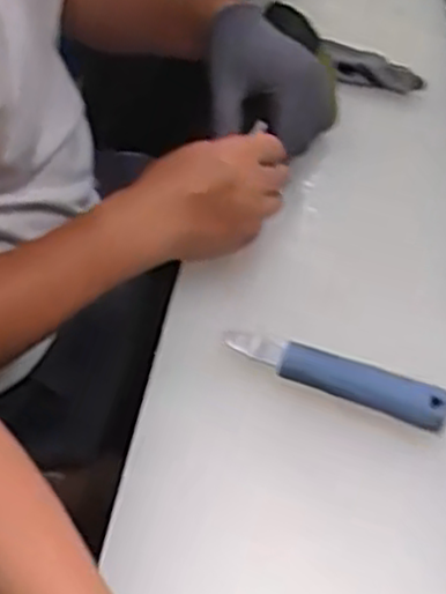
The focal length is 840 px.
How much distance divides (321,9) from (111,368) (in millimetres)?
532

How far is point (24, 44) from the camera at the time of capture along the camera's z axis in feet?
1.834

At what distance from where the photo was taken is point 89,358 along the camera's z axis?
2.485 feet

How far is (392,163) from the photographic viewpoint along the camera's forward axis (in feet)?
2.838

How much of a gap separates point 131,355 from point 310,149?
0.843 ft

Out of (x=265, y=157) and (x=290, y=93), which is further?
(x=290, y=93)

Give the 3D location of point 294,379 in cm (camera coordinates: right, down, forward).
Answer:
(4.8, 5.7, 58.3)

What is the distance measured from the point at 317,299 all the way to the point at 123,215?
189mm

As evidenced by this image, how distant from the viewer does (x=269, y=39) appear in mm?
754

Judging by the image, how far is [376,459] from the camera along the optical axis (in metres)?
0.542

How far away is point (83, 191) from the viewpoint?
29.85 inches

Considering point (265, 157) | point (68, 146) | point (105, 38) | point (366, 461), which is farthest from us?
point (105, 38)

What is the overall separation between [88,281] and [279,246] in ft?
0.641

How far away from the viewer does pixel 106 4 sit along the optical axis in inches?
34.10

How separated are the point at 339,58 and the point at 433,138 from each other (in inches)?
5.30

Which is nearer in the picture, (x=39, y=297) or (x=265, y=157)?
(x=39, y=297)

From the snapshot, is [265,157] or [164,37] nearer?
[265,157]

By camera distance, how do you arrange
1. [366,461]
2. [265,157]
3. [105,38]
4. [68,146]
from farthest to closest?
[105,38] > [68,146] > [265,157] > [366,461]

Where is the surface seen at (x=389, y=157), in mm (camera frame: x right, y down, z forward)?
(167, -140, 868)

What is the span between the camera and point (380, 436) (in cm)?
55.9

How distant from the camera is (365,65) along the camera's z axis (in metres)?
0.934

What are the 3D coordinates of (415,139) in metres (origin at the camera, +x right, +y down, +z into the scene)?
(0.204, -0.168, 0.922)

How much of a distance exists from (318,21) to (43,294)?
0.609 m
